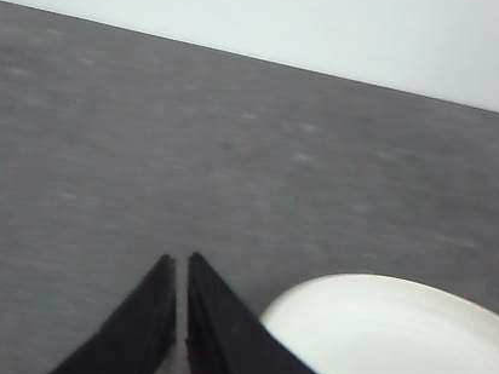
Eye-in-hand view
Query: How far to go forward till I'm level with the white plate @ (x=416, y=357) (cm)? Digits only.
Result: 15
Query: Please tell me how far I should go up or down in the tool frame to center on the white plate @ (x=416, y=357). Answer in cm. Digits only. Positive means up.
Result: -16
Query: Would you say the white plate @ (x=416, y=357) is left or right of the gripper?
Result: right
